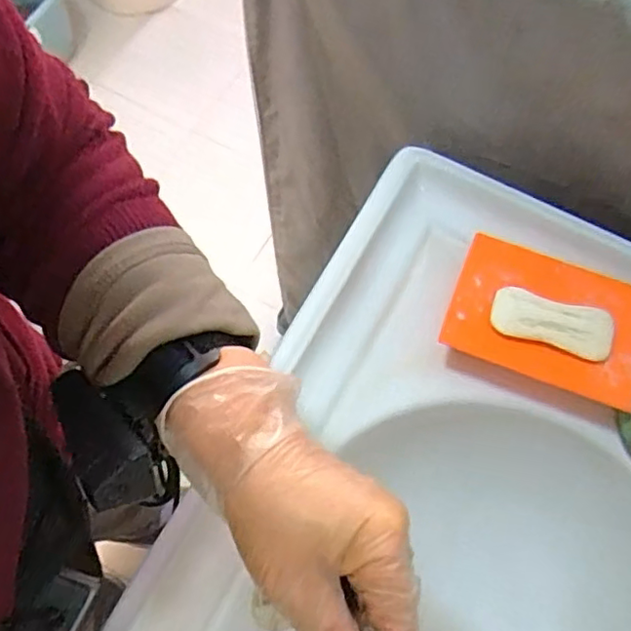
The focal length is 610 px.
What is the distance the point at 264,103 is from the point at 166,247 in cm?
38.9

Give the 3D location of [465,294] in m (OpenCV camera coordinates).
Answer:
(0.112, -0.015, 0.450)

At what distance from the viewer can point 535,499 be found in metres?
0.470

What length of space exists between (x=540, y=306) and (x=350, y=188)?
0.994 feet

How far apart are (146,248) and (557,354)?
299 mm

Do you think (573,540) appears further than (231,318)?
Yes

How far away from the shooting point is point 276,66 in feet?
1.957

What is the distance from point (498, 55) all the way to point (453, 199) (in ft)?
0.354

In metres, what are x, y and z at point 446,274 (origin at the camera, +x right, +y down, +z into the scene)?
(0.106, -0.032, 0.490)

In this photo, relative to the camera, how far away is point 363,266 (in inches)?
19.23

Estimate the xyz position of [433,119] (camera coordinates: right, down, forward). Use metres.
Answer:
(0.104, -0.171, 0.543)

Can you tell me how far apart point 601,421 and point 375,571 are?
268 mm

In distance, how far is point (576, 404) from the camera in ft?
1.420

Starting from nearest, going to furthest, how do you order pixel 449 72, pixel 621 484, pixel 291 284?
pixel 621 484 < pixel 449 72 < pixel 291 284

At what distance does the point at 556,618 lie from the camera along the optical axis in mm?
467

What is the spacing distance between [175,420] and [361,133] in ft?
1.402

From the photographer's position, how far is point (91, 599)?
0.343 m

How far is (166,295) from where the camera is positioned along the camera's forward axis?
282mm

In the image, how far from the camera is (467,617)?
49.7 cm

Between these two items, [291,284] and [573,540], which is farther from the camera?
[291,284]

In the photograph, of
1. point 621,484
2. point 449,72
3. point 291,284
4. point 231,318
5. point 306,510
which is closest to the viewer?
point 306,510

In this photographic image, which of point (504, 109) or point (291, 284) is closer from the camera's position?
point (504, 109)

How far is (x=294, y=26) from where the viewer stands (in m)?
0.545
